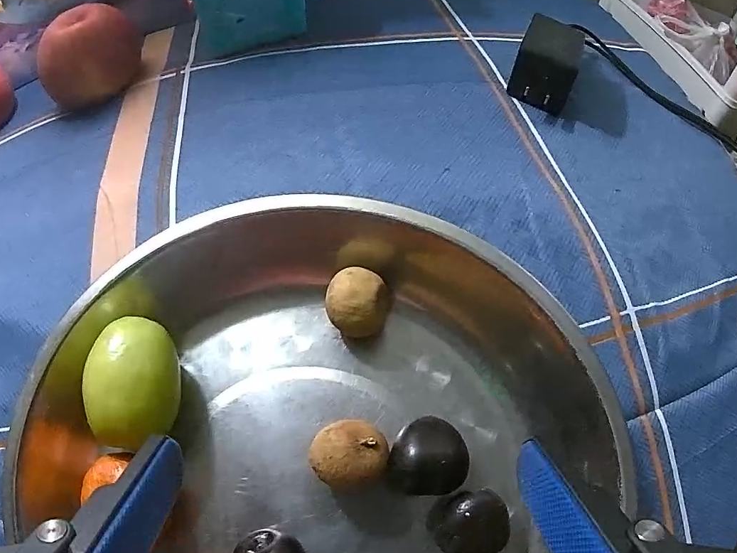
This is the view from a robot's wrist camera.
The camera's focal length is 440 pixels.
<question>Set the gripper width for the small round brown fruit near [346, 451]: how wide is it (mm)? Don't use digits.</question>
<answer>twenty-six millimetres</answer>
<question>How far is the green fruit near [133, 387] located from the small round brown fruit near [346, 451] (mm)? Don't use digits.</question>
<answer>seventy-six millimetres</answer>
